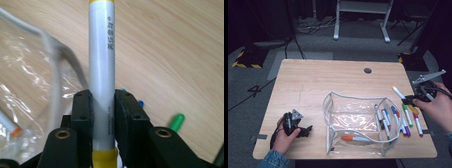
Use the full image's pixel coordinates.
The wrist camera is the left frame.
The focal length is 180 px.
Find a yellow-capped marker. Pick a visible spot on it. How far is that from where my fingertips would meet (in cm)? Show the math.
Where the fingertips would meet: pixel (100, 102), depth ≈ 11.2 cm
Yellow-capped marker: pixel (102, 75), depth ≈ 10.4 cm
Forward = object depth − fingertip depth = 10.4 − 11.2 = -0.8 cm
Right of the fingertips ≈ 0.1 cm
Down from the fingertips ≈ -1.6 cm
Total distance = √(forward² + right² + down²) = √((-0.8)² + 0.1² + (-1.6)²) = 1.8 cm
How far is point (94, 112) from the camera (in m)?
0.106
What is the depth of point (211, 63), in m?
0.352
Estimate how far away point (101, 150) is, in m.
0.102
